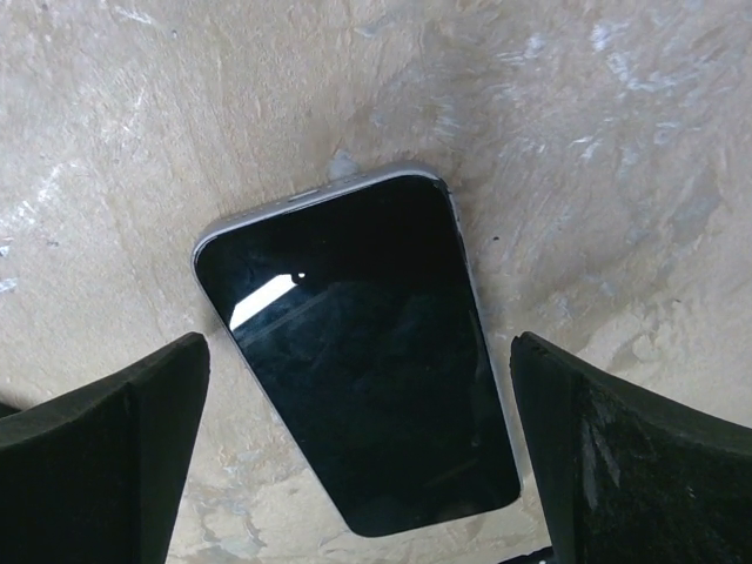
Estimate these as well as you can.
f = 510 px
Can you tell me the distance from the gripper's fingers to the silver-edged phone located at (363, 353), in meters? 0.007 meters.
